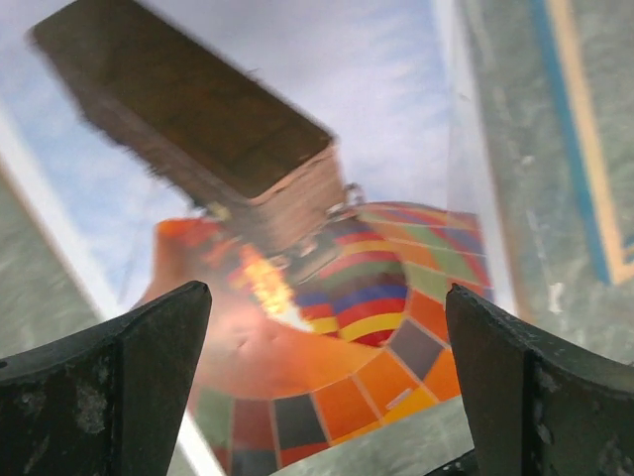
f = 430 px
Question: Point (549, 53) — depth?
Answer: roughly 11.8 inches

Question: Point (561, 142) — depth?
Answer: roughly 12.7 inches

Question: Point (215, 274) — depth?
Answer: roughly 12.3 inches

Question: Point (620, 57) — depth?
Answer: roughly 12.2 inches

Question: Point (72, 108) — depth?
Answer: roughly 10.5 inches

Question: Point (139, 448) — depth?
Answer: roughly 4.0 inches

